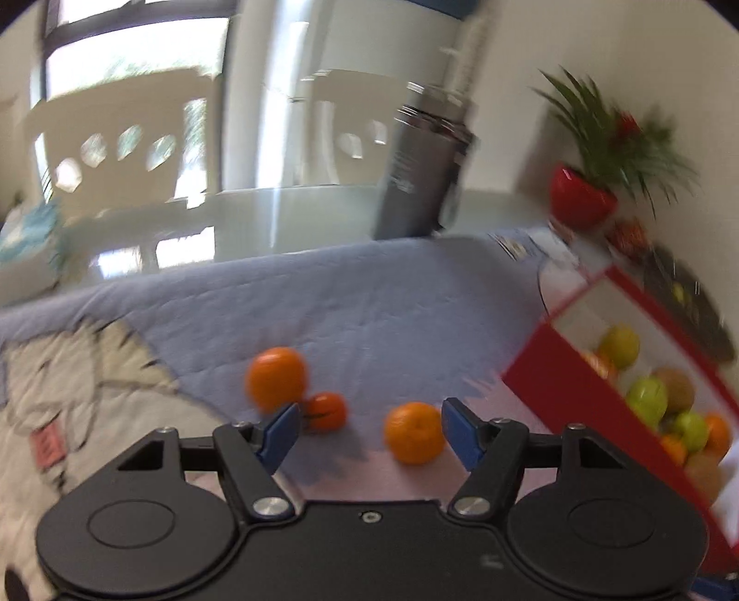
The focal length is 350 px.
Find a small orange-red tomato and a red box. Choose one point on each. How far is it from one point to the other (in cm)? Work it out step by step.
Small orange-red tomato: at (324, 412), depth: about 19.1 cm
Red box: at (550, 376), depth: about 21.8 cm
Difference across the image: about 15.4 cm
Depth difference = 21.8 - 19.1 = 2.7 cm
Straight-line distance = sqrt(difference across the image^2 + depth difference^2) = sqrt(15.4^2 + 2.7^2) = 15.6 cm
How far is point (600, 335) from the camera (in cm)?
32.7
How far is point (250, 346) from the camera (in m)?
0.223
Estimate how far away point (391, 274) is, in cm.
30.5
